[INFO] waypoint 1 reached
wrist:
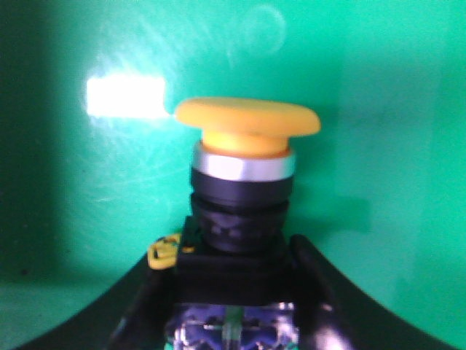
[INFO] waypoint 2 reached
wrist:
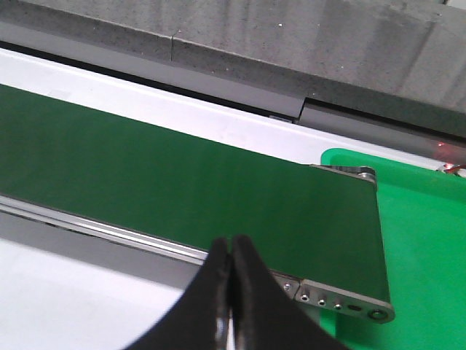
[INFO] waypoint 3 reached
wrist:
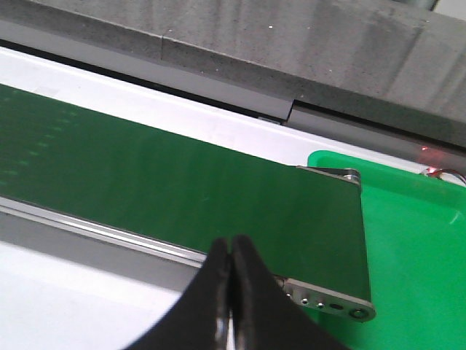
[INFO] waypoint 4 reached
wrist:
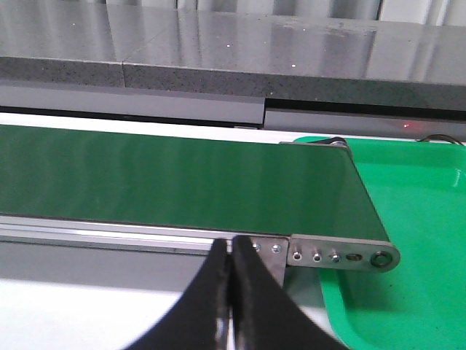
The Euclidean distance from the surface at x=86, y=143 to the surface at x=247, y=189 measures 7 inches.
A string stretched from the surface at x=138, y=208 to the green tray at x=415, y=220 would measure 12 inches.
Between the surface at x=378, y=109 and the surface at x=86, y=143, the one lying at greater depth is the surface at x=378, y=109.
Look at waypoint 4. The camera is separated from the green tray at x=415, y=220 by 16 inches.
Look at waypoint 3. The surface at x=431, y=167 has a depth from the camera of 23 inches.
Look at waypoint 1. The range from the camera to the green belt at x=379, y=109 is 5 inches.
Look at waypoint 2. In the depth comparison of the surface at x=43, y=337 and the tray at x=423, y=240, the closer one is the surface at x=43, y=337.
